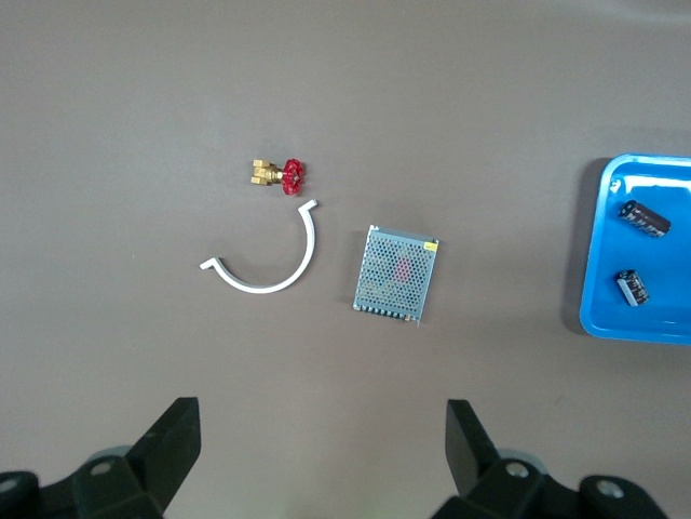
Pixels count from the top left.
Give an estimate of the distance between point (537, 442) and the table at (323, 417). Report lengths in millimetres. Roughly 344 millimeters.
Report the depth value at the table at (323, 417). Report lengths in millimetres. Roughly 674 millimeters.
What's the distance to point (86, 185) from the camera position? Report lengths in millimetres. Roughly 639 millimeters.
Give me the range from the camera to point (202, 273). Report lengths in millimetres. Roughly 651 millimeters.
Estimate depth: point (421, 175). Report lengths in millimetres. Roughly 617 millimeters.
